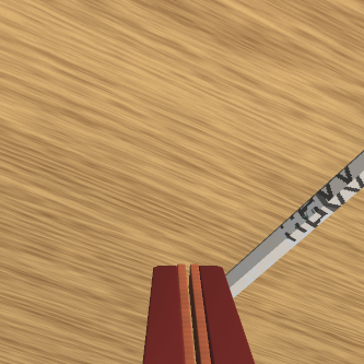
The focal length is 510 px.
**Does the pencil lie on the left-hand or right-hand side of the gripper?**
To center on the pencil, the arm must translate right.

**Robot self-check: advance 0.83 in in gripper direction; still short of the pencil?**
yes

